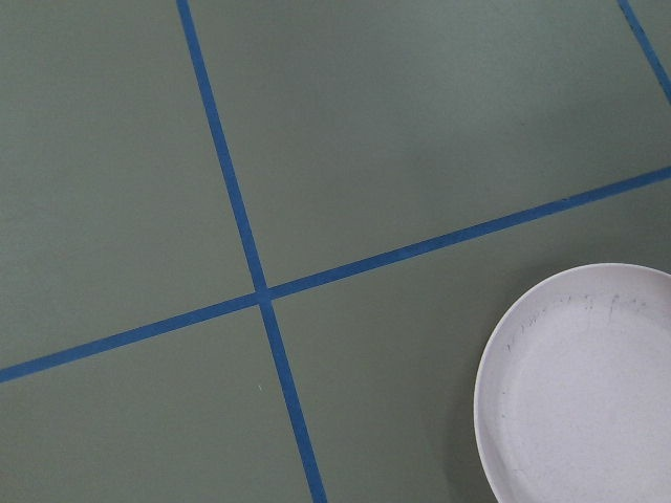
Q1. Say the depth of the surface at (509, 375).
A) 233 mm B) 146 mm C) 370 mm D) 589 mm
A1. C

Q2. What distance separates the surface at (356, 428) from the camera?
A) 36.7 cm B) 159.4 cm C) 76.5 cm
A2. A

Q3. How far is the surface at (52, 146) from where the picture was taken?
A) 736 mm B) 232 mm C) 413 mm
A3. C

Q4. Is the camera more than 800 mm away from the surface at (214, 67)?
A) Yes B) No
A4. B

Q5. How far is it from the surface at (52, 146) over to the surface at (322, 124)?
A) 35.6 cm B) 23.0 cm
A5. B

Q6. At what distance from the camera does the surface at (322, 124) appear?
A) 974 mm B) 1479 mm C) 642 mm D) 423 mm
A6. D

